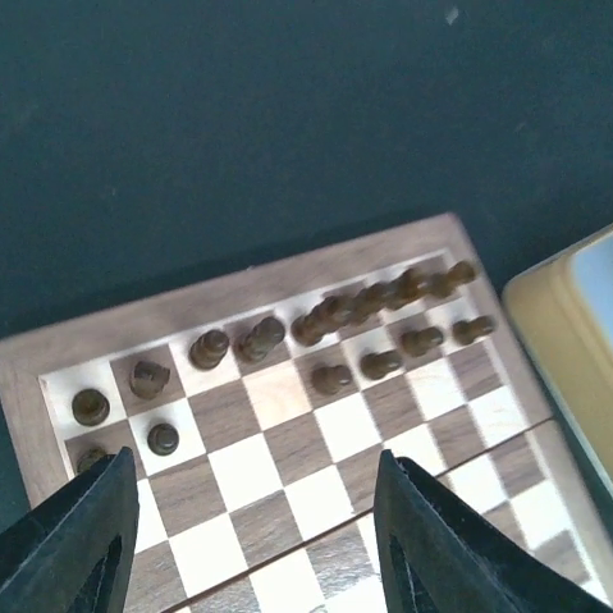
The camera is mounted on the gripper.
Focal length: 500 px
How far away is the board at <271, 469> from the hand's fingertips? A rough figure will do.
167 mm.
Left of the end effector or right of it, where's the dark pawn at <90, 405>?
Left.
What's the remaining forward stroke to the dark pawn at <90, 405>? A rough figure will do.
101 mm.
